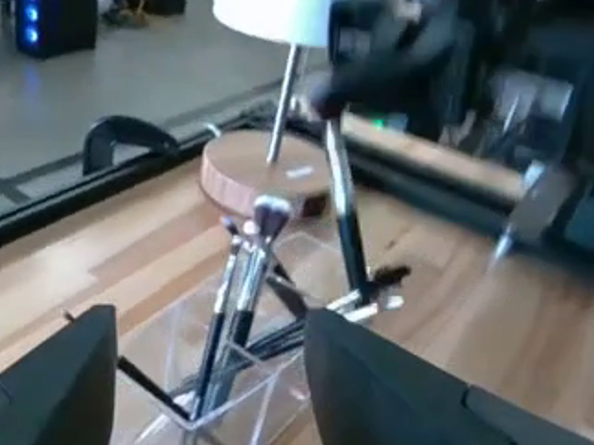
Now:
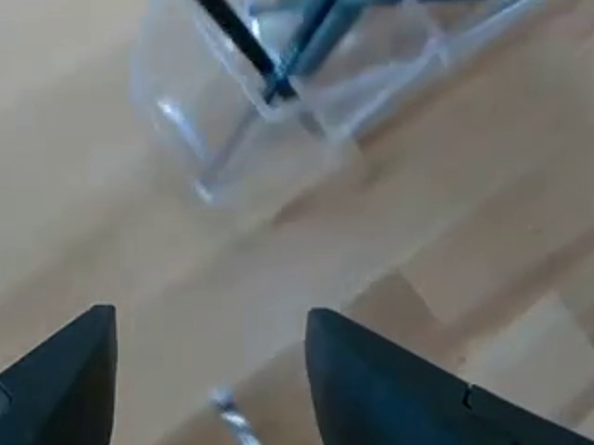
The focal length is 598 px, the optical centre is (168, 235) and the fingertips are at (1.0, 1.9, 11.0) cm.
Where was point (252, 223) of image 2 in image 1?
out of view
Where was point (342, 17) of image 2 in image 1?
[224, 384]
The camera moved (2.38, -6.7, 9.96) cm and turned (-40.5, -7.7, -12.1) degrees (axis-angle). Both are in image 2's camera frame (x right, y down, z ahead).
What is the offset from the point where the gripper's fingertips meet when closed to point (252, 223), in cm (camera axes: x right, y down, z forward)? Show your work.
In image 1: out of view, so can't triangulate
Depth by eye ≈ 22.4 cm
Right of the camera = (x - centre x) · depth / focal length = (252 - 168) · 22.4 / 598 = 3.1 cm
Down from the camera = (y - centre y) · depth / focal length = (223 - 235) · 22.4 / 598 = -0.4 cm
From the fingertips = (right, down, depth) - fingertips = (3.1, -0.4, 22.4) - (1.0, 1.9, 11.0) = (2.1, -2.3, 11.4) cm
Between the fingers? no
